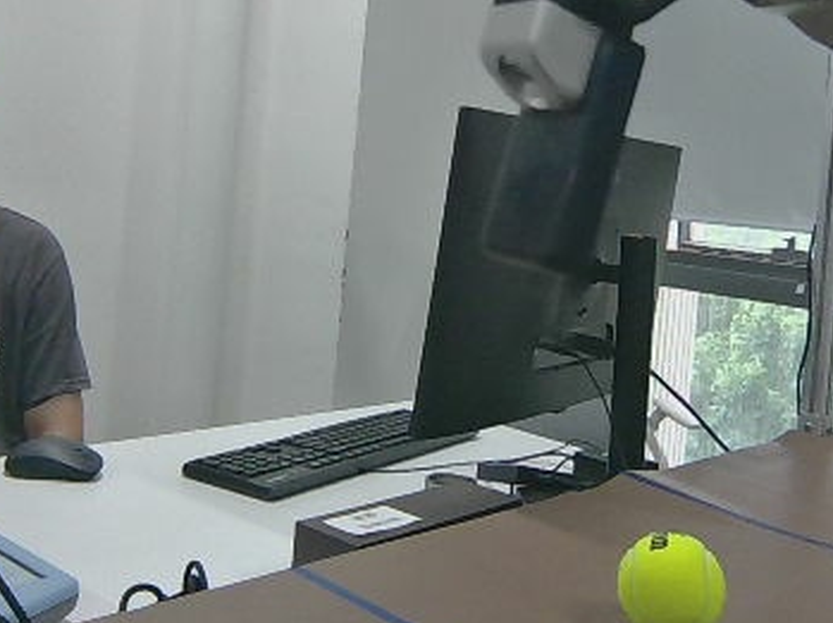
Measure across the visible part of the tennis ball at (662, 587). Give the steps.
True size ≈ 6.6 cm
Opposite edges: (619, 587), (724, 587)
Apparent size = 724 - 619 = 105 px
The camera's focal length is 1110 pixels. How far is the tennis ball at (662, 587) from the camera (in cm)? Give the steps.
Distance from the camera = focal length * true size / apparent size = 1110 * 6.6 / 105 = 69.8 cm
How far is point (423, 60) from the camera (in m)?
2.537
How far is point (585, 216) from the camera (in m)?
0.182
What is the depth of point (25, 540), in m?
1.041
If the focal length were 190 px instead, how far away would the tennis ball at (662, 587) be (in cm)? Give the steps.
Distance from the camera = focal length * true size / apparent size = 190 * 6.6 / 105 = 11.9 cm
